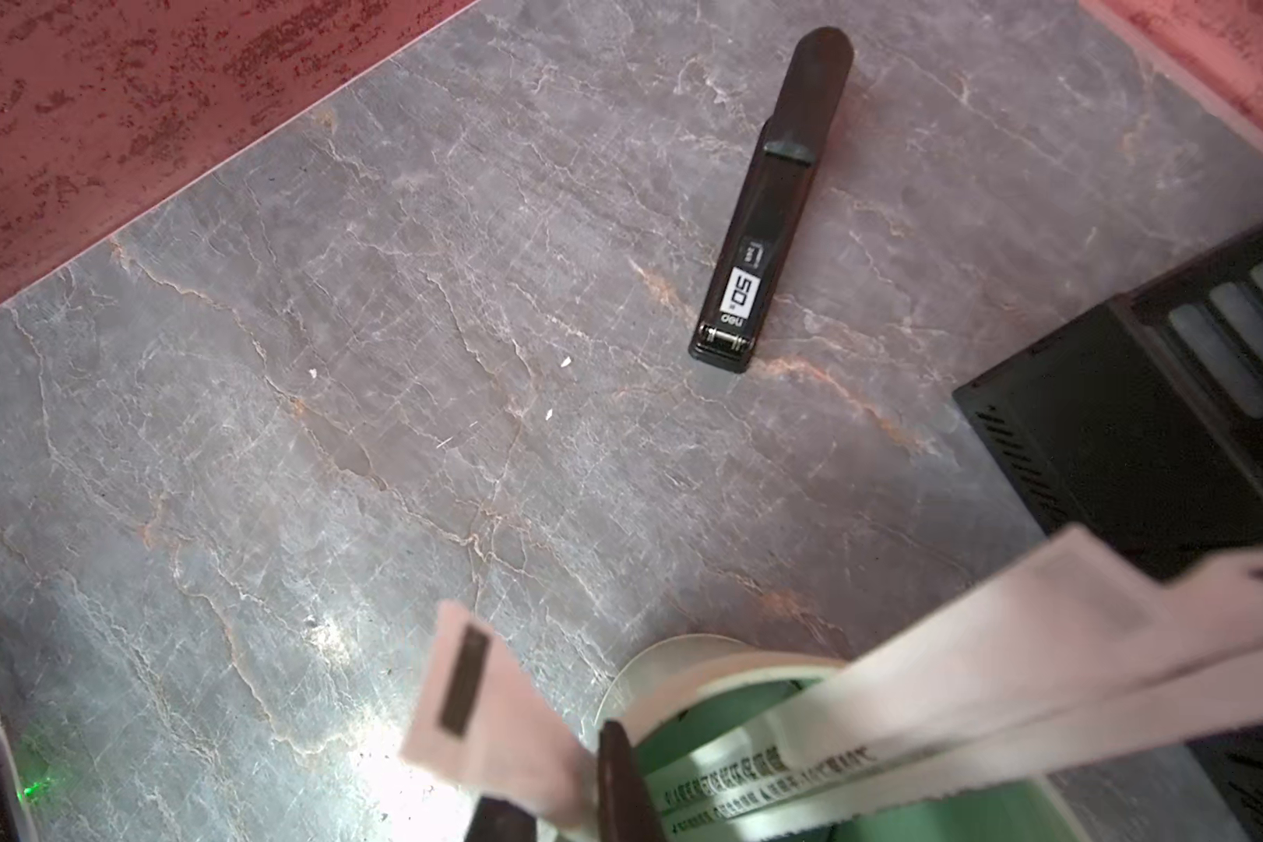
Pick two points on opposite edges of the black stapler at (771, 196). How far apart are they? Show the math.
True size: about 3.1 cm
Edge pixels: (741, 186), (804, 207)
Size in pixels = sqrt((804 - 741)^2 + (207 - 186)^2) = 66 px
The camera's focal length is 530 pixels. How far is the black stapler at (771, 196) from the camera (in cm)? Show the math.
Distance = focal length * true size / size in pixels = 530 * 3.1 / 66 = 24.9 cm
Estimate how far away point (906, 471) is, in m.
0.257
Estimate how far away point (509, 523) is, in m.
0.268
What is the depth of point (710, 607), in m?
0.251
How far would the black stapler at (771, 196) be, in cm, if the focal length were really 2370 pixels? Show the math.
Distance = focal length * true size / size in pixels = 2370 * 3.1 / 66 = 111.3 cm
